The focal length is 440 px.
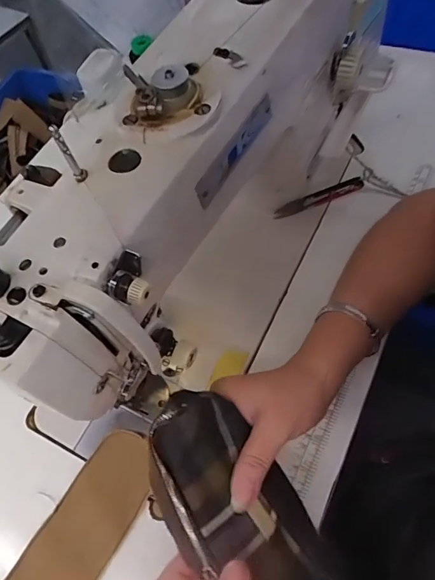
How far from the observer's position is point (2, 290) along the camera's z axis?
245 mm

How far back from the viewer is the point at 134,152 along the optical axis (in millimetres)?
286

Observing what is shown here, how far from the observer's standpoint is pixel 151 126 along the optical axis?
29.6 cm

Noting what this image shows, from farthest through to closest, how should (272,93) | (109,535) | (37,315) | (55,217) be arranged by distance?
(109,535) > (272,93) > (55,217) > (37,315)

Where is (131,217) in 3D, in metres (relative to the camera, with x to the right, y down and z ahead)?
(-0.053, -0.045, 0.270)

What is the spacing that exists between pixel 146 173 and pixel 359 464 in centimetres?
43.2

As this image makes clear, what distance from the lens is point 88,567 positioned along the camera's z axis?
1.198 feet

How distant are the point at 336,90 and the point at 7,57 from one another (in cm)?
139.5

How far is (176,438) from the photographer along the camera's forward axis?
11.13 inches

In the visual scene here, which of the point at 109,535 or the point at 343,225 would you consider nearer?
the point at 109,535

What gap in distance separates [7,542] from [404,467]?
0.427 m

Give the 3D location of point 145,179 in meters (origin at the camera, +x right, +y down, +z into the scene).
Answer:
(-0.046, -0.071, 0.279)

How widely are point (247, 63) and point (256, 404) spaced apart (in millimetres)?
248

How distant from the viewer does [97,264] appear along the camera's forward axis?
24.9 centimetres

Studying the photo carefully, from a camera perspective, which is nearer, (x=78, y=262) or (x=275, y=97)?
(x=78, y=262)

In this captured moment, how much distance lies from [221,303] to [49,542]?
28.8 cm

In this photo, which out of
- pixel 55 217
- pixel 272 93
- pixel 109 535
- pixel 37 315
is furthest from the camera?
pixel 109 535

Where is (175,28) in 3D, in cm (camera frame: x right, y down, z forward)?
(-3.5, -21.9, 36.5)

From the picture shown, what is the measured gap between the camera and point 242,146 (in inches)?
12.97

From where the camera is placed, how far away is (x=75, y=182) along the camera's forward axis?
0.927 feet

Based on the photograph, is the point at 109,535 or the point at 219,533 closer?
the point at 219,533

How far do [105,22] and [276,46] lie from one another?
0.357 metres

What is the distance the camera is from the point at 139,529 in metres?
0.377
